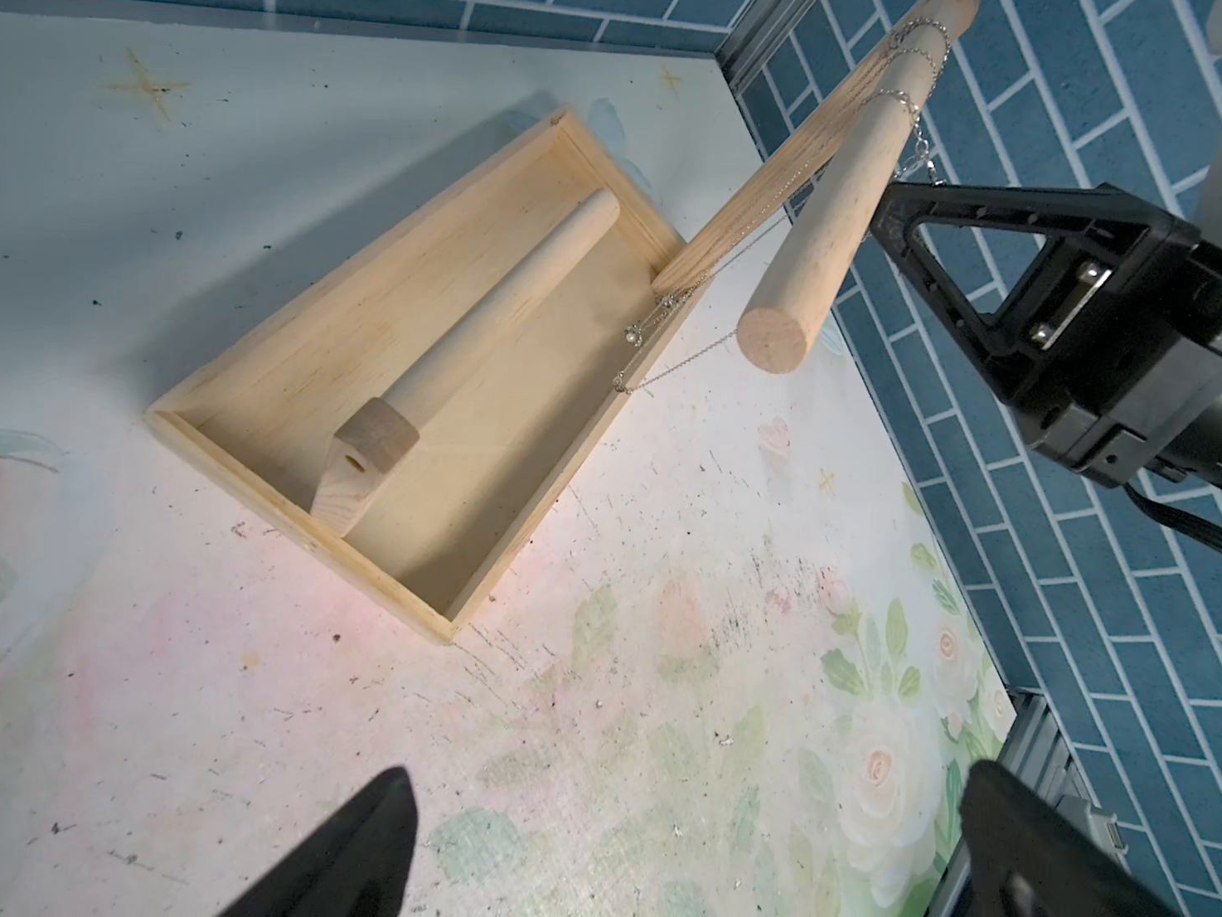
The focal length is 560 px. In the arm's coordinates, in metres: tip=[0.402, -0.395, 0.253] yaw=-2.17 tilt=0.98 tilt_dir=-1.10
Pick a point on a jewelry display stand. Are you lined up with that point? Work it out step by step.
Jewelry display stand: pixel (461, 491)
Going straight down, the gripper lands at: (408, 708)
Offset right in the image: about 0.010 m
Offset up in the image: about 0.105 m
Image right, in the arm's axes = (cos(yaw), sin(yaw)) = (cos(-2.17), sin(-2.17)) = (-0.564, -0.826)
Image up, in the arm's axes = (-sin(yaw), cos(yaw)) = (0.826, -0.564)
Move = offset right * image right + offset up * image up = 0.010 * (-0.564, -0.826) + 0.105 * (0.826, -0.564) = (0.081, -0.067) m
New position = tip + move = (0.402, -0.395) + (0.081, -0.067) = (0.483, -0.462) m
Length of the move = sqrt(0.081^2 + (-0.067)^2) = 0.105 m
Lined up (within 0.02 m)? 0.105 >= 0.02, so no
